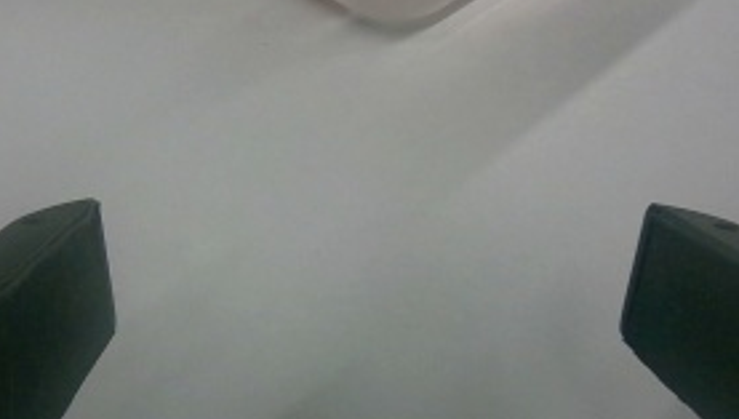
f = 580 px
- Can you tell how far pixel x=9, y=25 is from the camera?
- Around 22.9 cm
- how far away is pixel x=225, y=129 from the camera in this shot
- Around 18.1 cm
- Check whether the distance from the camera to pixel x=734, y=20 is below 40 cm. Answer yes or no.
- Yes
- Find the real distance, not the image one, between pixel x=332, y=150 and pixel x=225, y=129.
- Around 3.6 cm
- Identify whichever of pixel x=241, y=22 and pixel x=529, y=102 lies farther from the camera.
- Pixel x=241, y=22
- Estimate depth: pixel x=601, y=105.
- Around 18.0 cm
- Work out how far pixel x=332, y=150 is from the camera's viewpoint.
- Around 17.2 cm
